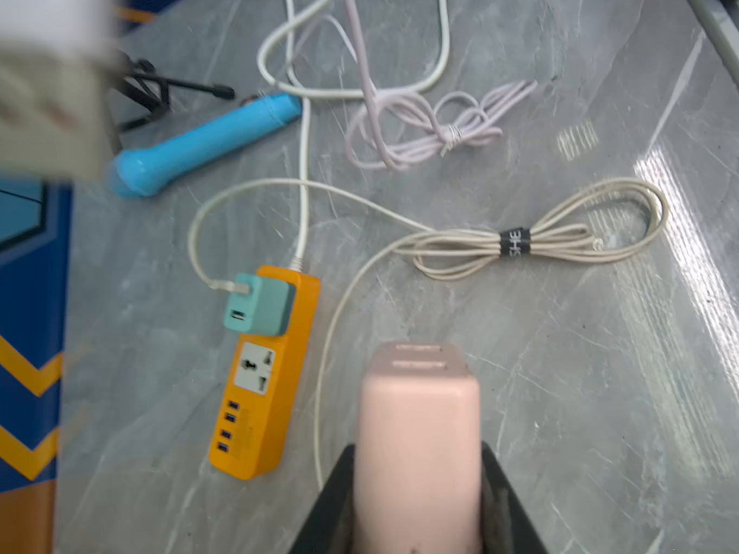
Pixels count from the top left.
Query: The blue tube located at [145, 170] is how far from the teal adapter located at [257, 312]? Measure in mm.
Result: 251mm
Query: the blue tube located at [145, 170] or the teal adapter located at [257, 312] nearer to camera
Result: The teal adapter
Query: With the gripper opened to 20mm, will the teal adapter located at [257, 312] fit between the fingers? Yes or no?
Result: No
